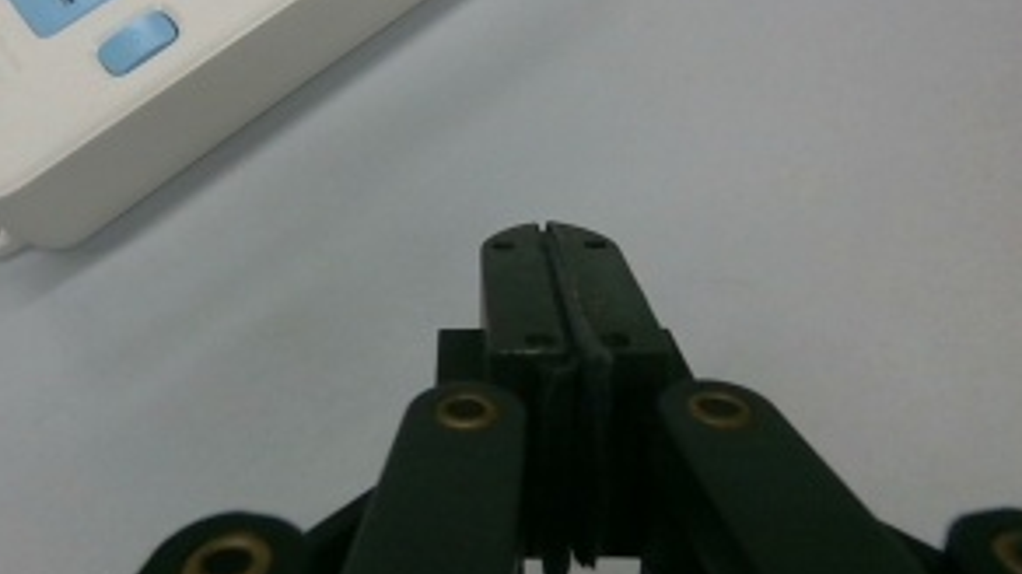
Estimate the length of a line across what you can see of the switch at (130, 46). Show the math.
Physical size ≈ 1.8 cm
Edges: (103, 66), (168, 19)
Apparent size = √((168 − 103)² + (66 − 19)²) = 80 px
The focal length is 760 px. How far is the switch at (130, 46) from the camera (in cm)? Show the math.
Depth = focal length × physical size ÷ apparent size = 760 × 1.8 ÷ 80 = 17.1 cm
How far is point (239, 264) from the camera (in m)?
0.18
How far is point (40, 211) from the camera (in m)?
0.17
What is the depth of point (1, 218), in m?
0.17
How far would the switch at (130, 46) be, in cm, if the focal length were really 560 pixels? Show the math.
Depth = focal length × physical size ÷ apparent size = 560 × 1.8 ÷ 80 = 12.6 cm
